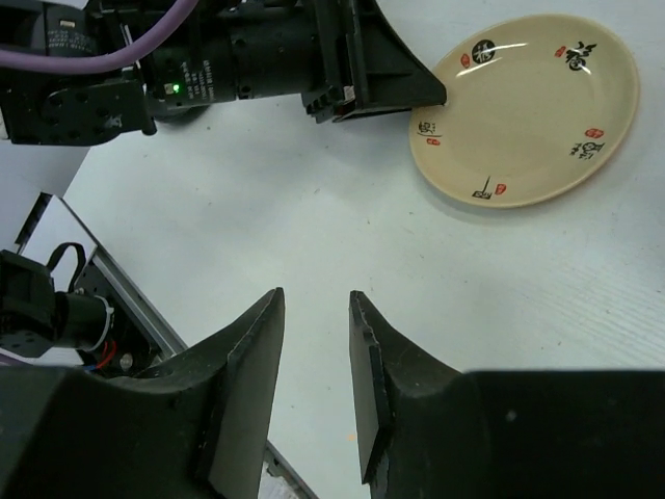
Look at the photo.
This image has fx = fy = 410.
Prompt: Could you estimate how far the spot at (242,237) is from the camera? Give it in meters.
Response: 0.417 m

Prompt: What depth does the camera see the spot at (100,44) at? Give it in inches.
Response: 9.4 in

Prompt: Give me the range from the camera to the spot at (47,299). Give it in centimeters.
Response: 40.4 cm

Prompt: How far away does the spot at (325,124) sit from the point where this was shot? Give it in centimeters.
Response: 39.7 cm

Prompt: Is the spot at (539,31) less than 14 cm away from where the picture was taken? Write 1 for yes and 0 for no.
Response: 0

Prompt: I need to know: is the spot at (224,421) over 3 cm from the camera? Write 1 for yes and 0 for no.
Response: 1

